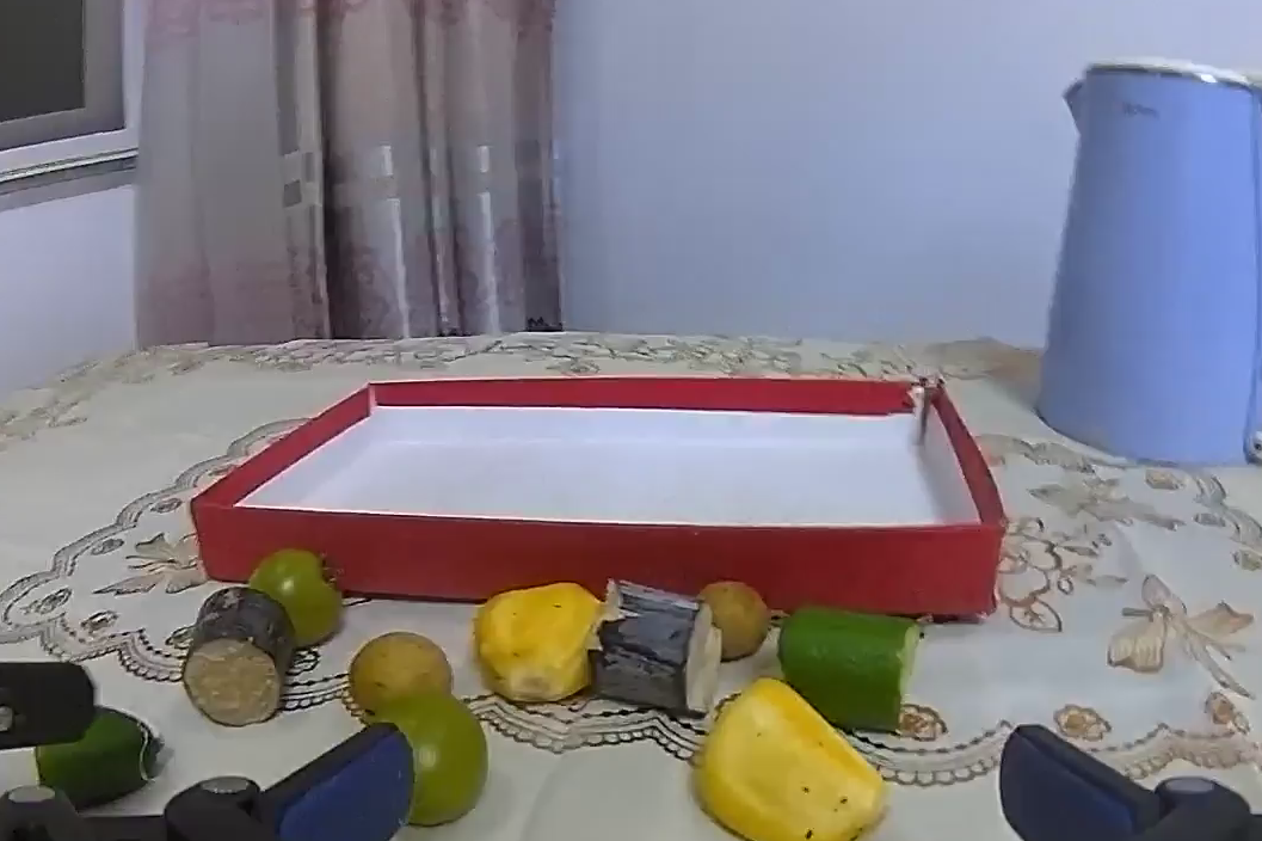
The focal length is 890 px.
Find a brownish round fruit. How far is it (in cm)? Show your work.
Location: (743, 617)
Opposite edges: (726, 580), (753, 652)
Size in the image = √((753 − 726)² + (652 − 580)²) = 77 px
Physical size ≈ 2.5 cm
Distance from the camera = focal length × physical size ÷ size in the image = 890 × 2.5 ÷ 77 = 28.9 cm
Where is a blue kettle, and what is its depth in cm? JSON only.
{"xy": [1167, 348], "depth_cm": 44.5}
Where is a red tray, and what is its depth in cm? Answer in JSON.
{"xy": [842, 493], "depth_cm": 40.7}
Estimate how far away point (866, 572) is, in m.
0.296
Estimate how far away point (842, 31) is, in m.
1.086
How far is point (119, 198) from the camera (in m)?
0.928
